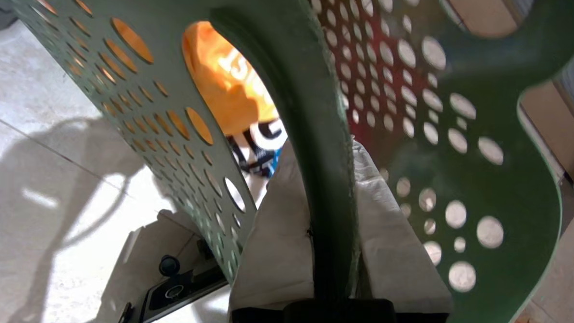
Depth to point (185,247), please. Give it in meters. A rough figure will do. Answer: About 0.59 m.
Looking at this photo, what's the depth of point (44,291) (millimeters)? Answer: About 517 mm.
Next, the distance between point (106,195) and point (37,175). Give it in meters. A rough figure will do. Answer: About 0.10 m.
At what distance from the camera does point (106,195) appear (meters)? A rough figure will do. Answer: About 0.54 m.
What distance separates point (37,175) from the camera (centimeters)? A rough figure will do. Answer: About 50 cm.
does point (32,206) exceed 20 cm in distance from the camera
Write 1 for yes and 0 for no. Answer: 1
